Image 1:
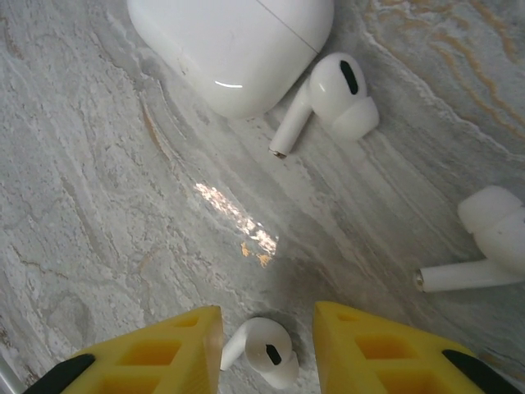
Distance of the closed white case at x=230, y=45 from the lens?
8.0 cm
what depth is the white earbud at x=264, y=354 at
9.8 cm
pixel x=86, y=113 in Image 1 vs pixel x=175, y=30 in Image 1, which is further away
pixel x=86, y=113 in Image 1
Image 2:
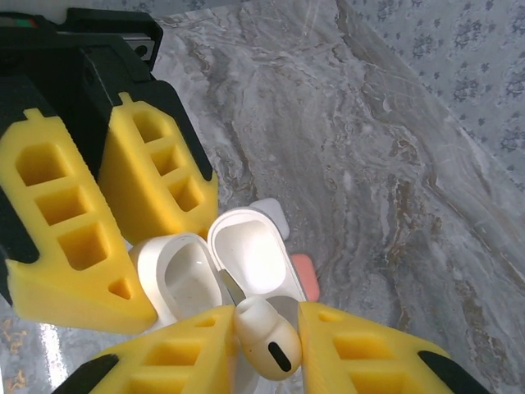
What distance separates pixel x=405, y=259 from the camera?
41.7 cm
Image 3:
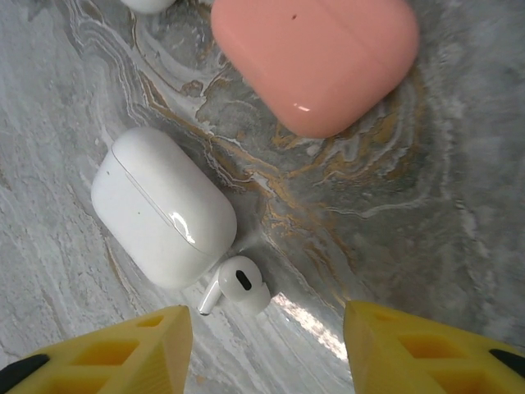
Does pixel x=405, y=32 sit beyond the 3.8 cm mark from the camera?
yes
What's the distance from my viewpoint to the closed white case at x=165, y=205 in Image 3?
10.9 cm
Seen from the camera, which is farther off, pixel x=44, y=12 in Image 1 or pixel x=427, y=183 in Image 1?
pixel x=44, y=12 in Image 1
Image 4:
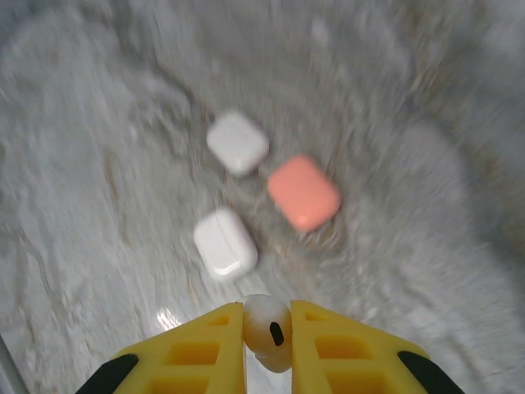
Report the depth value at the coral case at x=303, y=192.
25.2 cm
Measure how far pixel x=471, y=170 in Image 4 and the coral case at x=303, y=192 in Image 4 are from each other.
12.5 cm
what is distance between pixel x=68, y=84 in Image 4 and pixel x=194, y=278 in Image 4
32.6 cm
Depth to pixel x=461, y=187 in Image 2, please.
48.5 cm
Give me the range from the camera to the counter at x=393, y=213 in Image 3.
10.0 cm
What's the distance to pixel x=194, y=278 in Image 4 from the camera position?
28.3 cm
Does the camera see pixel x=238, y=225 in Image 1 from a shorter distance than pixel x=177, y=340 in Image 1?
no
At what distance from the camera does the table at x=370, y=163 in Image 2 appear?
48.4 cm
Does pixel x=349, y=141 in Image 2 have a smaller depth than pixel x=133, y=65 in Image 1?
no
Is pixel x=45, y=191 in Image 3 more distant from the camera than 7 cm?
yes
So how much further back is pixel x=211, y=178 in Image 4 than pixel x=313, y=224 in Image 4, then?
5.9 cm
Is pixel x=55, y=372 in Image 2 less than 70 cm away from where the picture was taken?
yes
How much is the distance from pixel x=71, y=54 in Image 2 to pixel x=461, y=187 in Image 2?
53.1 cm
